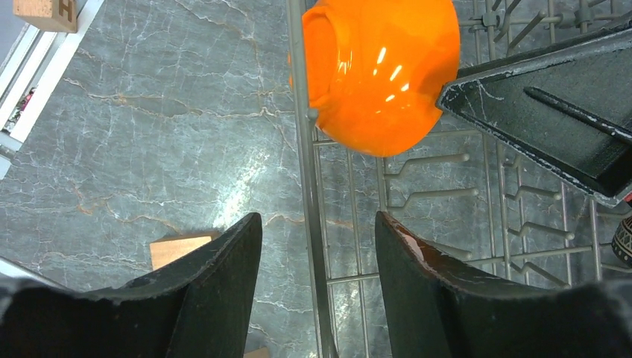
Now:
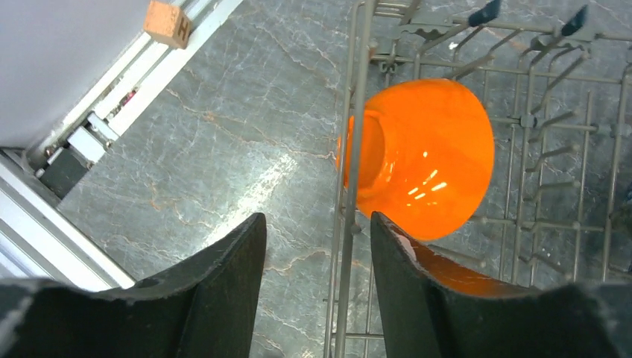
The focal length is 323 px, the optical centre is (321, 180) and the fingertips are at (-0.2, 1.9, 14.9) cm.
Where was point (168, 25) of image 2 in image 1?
[43, 4]
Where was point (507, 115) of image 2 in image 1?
[469, 17]
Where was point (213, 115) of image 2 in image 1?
[125, 97]
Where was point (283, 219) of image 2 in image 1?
[229, 191]
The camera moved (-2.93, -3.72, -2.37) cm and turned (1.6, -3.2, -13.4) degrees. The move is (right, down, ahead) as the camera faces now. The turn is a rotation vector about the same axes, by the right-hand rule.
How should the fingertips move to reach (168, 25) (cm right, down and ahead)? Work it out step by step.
In image 1: (43, 4)
Lens distortion: small
Corrected for the turn = (43, 4) rotated by (-1.6, 3.2, 13.4) degrees = (121, -32)
Disparity in y = -32 - 25 = -57 px
Pixels from centre = -32 - 180 = -212 px
Depth = (focal length * move down - pixels from centre * move ahead) / disparity = (323 * (-3.72) - (-212) * (-2.37)) / (-57) = (-1201.56 - 502.44) / (-57) = -1704 / (-57) = 29.9 cm
Right of the camera ≈ -14.3 cm
Down from the camera ≈ -14.4 cm
Offset = (right, down, depth) - fingertips = (-14.3, -14.4, 29.9) - (-0.2, 1.9, 14.9) = (-14.1, -16.3, 15.0) cm
Between the fingers? no
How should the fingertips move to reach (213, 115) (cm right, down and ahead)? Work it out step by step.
In image 1: (125, 97)
Lens distortion: small
Corrected for the turn = (125, 97) rotated by (-1.6, 3.2, 13.4) degrees = (173, 69)
Disparity in y = 69 - 115 = -46 px
Pixels from centre = 69 - 180 = -111 px
Depth = (focal length * move down - pixels from centre * move ahead) / disparity = (323 * (-3.72) - (-111) * (-2.37)) / (-46) = (-1201.56 - 263.07) / (-46) = -1464.63 / (-46) = 31.8 cm
Right of the camera = (x - centre x) * depth / focal length = (213 - 321) * 31.8 / 323 = -10.6 cm
Down from the camera = (y - centre y) * depth / focal length = (115 - 180) * 31.8 / 323 = -6.4 cm
Offset = (right, down, depth) - fingertips = (-10.6, -6.4, 31.8) - (-0.2, 1.9, 14.9) = (-10.4, -8.3, 16.9) cm
Between the fingers? no
